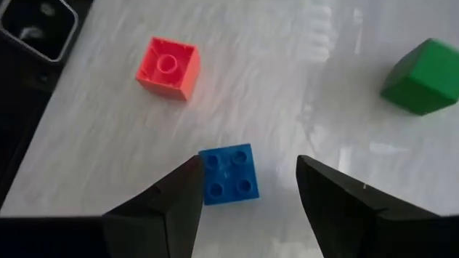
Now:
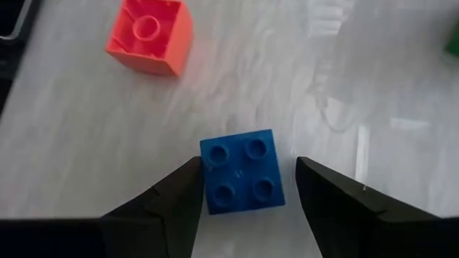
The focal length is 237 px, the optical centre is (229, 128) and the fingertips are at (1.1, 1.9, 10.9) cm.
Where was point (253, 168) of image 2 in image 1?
[237, 171]
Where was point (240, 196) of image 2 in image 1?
[227, 191]
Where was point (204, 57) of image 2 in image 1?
[207, 86]
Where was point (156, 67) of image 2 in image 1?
[172, 93]
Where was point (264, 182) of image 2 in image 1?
[245, 181]
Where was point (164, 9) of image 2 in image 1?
[181, 51]
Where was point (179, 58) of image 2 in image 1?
[190, 88]
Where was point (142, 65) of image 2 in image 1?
[161, 91]
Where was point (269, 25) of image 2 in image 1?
[257, 66]
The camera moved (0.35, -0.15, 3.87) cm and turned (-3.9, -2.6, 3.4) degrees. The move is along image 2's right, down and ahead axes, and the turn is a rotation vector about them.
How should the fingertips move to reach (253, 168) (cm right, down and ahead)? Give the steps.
Match in image 1: (237, 171)
Lens distortion: small
Corrected for the turn = (237, 171) rotated by (3.9, 2.6, -3.4) degrees = (250, 154)
Parallax in y = 154 − 168 = -14 px
Pixels from centre = 154 − 128 = 26 px
Depth = (focal length × move down − pixels from centre × move ahead) ÷ parallax = (237 × (-0.15) − 26 × 3.87) ÷ (-14) = (-35.55 − 100.62) ÷ (-14) = -136.17 ÷ (-14) = 9.7 cm
Right of the camera = (x − centre x) × depth ÷ focal length = (253 − 229) × 9.7 ÷ 237 = 1.0 cm
Down from the camera = (y − centre y) × depth ÷ focal length = (168 − 128) × 9.7 ÷ 237 = 1.6 cm
Offset = (right, down, depth) − fingertips = (1.0, 1.6, 9.7) − (1.1, 1.9, 10.9) = (-0.1, -0.3, -1.2) cm
Between the fingers? yes
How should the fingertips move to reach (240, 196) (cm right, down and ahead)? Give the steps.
Match in image 1: (227, 191)
Lens distortion: small
Corrected for the turn = (227, 191) rotated by (3.9, 2.6, -3.4) degrees = (241, 174)
Parallax in y = 174 − 196 = -22 px
Pixels from centre = 174 − 128 = 46 px
Depth = (focal length × move down − pixels from centre × move ahead) ÷ parallax = (237 × (-0.15) − 46 × 3.87) ÷ (-22) = (-35.55 − 178.02) ÷ (-22) = -213.57 ÷ (-22) = 9.7 cm
Right of the camera = (x − centre x) × depth ÷ focal length = (240 − 229) × 9.7 ÷ 237 = 0.5 cm
Down from the camera = (y − centre y) × depth ÷ focal length = (196 − 128) × 9.7 ÷ 237 = 2.8 cm
Offset = (right, down, depth) − fingertips = (0.5, 2.8, 9.7) − (1.1, 1.9, 10.9) = (-0.6, 0.9, -1.2) cm
Between the fingers? yes
